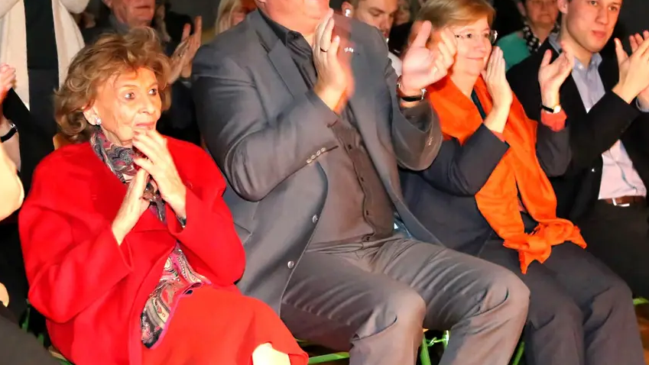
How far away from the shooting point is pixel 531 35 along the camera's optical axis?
229 inches

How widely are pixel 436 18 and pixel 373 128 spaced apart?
0.45 meters

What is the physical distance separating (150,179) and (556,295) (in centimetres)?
111

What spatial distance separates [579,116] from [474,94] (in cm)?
34

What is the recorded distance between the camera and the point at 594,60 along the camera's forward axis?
3.64 meters

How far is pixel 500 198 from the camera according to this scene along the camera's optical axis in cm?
321

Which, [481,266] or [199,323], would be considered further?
[481,266]

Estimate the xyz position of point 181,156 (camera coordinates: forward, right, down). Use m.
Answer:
(2.74, -0.34, -0.06)

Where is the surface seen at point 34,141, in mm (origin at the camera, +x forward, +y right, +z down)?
(3414, -865, -122)

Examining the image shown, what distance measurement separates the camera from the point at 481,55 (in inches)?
127

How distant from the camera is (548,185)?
10.8 ft

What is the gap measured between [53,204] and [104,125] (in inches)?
9.6

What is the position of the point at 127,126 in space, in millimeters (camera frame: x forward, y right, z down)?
(2639, -455, -130)

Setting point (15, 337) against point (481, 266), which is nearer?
point (15, 337)

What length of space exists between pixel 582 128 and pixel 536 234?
1.18 ft

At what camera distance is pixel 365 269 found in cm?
283

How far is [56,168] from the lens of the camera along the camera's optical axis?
8.52ft

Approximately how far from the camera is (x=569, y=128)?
3354 mm

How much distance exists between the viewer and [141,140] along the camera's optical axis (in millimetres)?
2435

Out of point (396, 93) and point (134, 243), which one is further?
point (396, 93)

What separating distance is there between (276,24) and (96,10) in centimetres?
772
